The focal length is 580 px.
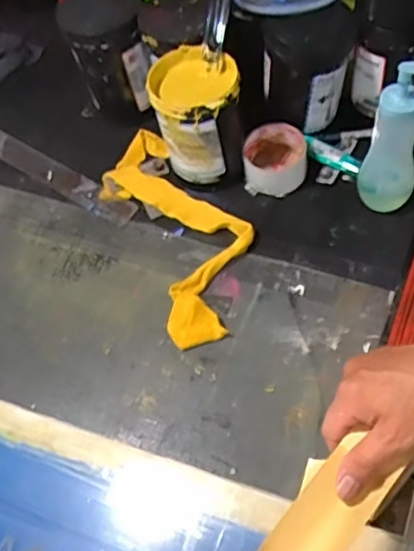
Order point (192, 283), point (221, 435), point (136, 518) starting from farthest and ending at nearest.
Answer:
point (192, 283)
point (221, 435)
point (136, 518)

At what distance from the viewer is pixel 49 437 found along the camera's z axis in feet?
1.945

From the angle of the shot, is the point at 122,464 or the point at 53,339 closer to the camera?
the point at 122,464

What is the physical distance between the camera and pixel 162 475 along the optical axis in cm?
55.3

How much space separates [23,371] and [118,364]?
10.8 cm

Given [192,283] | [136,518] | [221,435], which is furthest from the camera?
[192,283]

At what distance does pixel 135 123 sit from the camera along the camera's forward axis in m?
0.835

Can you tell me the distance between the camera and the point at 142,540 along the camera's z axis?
52.5 centimetres

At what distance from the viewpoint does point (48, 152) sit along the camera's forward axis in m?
0.839

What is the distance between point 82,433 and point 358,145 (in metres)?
0.505

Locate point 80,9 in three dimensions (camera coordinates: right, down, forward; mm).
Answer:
(-154, -325, 724)

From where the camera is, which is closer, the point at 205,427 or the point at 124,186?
the point at 205,427

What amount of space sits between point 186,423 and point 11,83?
60.3cm

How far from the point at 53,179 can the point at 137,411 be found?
1.146 feet

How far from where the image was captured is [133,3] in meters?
0.736

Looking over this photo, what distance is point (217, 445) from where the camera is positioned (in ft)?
1.979

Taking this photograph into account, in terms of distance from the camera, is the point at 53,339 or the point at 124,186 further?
the point at 124,186

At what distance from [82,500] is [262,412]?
0.197m

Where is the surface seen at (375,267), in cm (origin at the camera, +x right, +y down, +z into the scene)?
(20.3, -1.0, 69.0)

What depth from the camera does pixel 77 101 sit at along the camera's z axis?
34.65 inches

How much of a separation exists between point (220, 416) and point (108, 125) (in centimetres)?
46.2

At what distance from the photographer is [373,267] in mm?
688

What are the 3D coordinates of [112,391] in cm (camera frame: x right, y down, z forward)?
(-10.3, 12.7, 64.5)
